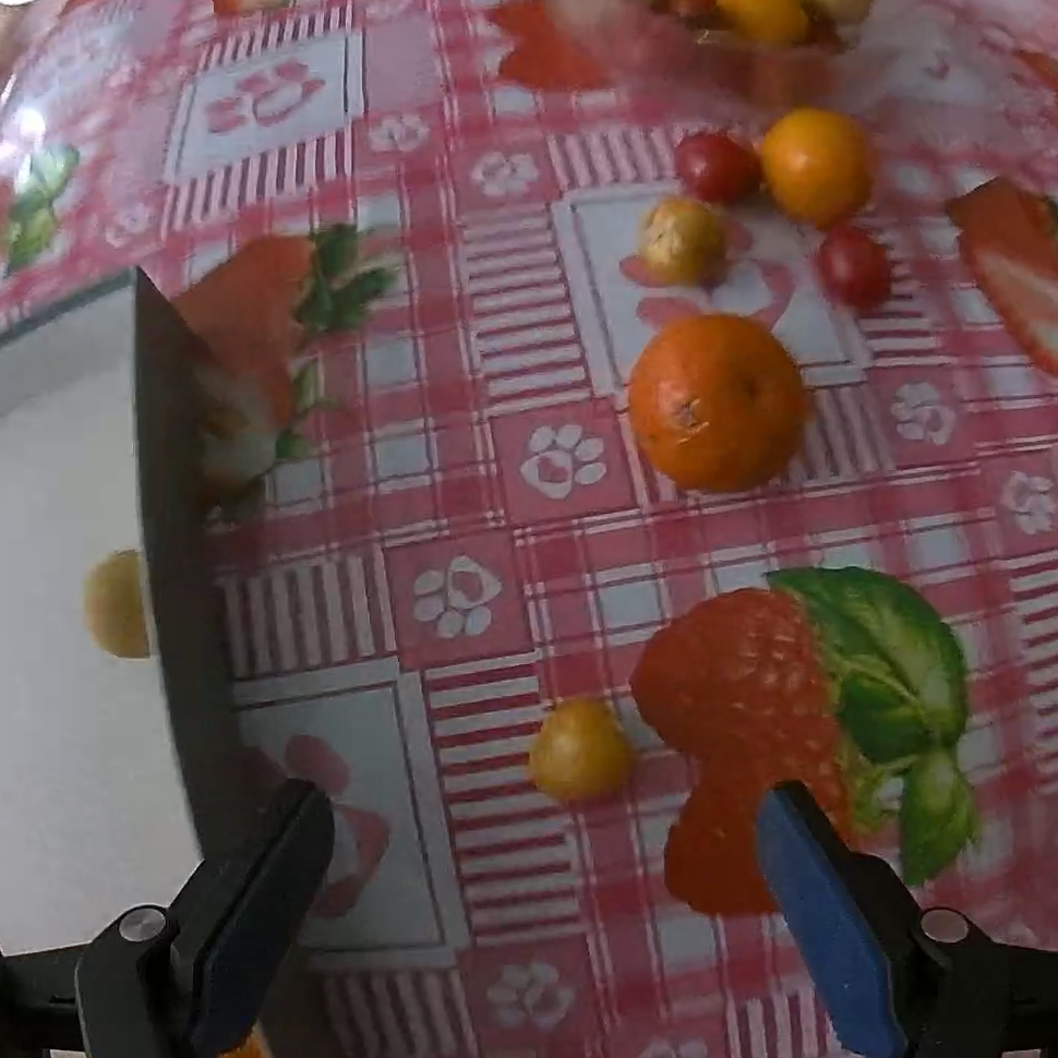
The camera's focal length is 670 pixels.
distance from the small yellow fruit at (581, 757) to the red cherry tomato at (854, 269): 14.2 cm
the red cherry tomato at (854, 269) vs the small orange fruit at (714, 393) closest: the small orange fruit
the small yellow fruit at (581, 757) depth from viewpoint: 13.3 cm
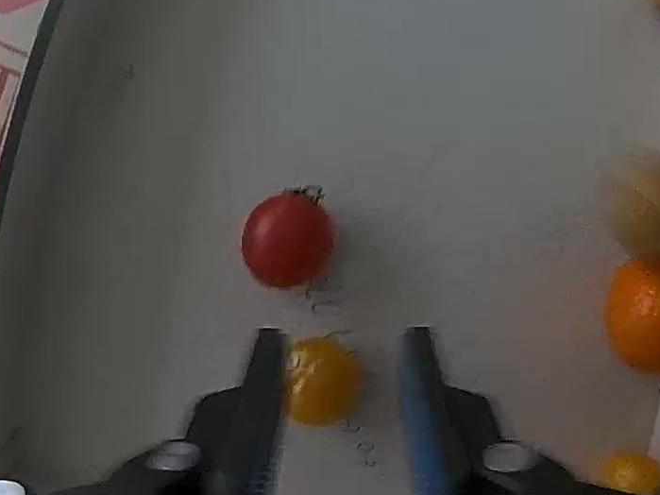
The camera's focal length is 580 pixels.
the red tomato at (289, 230) depth from viewpoint: 14.7 cm
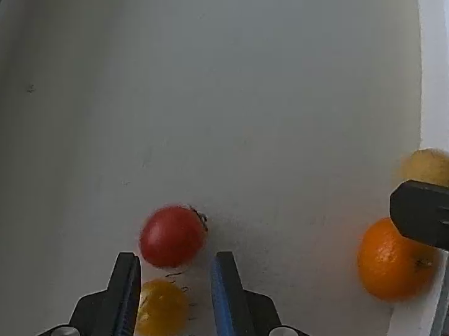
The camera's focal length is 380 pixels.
the red tomato at (170, 238) depth from viewpoint: 13.6 cm
